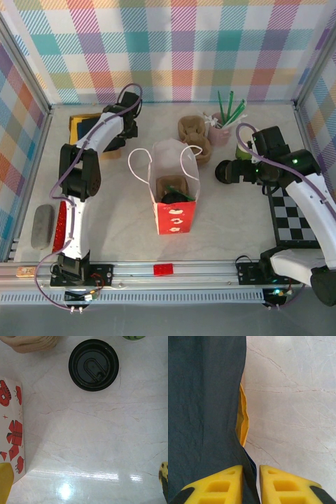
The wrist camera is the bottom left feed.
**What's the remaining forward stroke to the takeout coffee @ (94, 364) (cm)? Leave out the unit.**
22.5

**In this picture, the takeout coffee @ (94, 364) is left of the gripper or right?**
right

